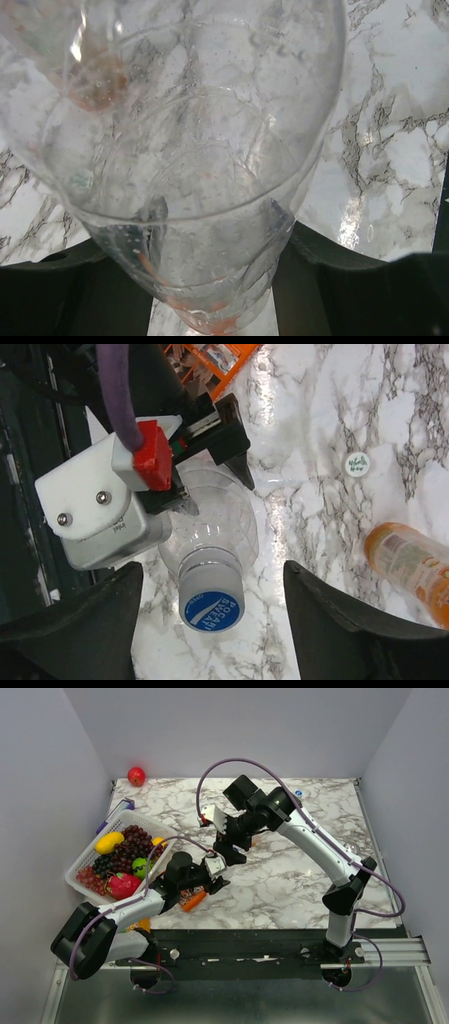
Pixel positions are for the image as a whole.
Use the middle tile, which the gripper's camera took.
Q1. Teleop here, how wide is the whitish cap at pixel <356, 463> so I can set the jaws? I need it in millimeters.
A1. Width-wise, the whitish cap at pixel <356, 463> comes in at 30 millimeters.

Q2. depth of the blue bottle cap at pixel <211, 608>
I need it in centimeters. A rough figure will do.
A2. The camera sees the blue bottle cap at pixel <211, 608> at a depth of 14 centimeters.

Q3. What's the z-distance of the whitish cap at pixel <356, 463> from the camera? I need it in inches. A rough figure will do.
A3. The whitish cap at pixel <356, 463> is at a depth of 14 inches.

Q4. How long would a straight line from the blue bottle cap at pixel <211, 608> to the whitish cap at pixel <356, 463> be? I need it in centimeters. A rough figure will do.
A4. The direct distance between the blue bottle cap at pixel <211, 608> and the whitish cap at pixel <356, 463> works out to 29 centimeters.

